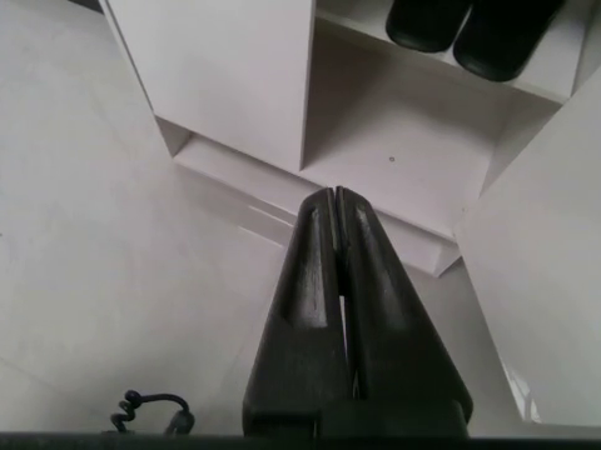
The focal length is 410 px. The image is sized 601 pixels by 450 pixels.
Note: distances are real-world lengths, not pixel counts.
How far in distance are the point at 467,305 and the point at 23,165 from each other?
926 mm

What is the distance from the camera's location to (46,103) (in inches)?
36.49

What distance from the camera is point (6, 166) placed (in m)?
0.848

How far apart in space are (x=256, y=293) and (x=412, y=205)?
1.042 feet

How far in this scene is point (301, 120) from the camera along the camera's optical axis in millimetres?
591

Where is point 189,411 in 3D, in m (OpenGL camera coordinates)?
(-0.188, -0.318, -0.692)

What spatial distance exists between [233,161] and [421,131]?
0.376 metres

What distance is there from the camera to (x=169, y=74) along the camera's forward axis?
24.71 inches

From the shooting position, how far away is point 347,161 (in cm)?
68.0

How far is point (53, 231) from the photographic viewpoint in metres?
0.784

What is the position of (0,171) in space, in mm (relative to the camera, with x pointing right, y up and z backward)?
(-622, 110, -847)

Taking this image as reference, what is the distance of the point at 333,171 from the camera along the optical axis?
0.680 m

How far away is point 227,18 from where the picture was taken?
492mm

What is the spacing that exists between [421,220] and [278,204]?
0.287 m

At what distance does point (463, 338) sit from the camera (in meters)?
0.707

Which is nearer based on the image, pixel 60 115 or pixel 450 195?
pixel 450 195

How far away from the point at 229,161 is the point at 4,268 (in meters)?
0.478

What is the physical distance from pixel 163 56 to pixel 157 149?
0.958 feet

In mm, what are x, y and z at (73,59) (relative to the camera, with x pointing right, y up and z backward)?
(-539, 393, -967)

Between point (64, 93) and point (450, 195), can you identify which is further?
point (64, 93)
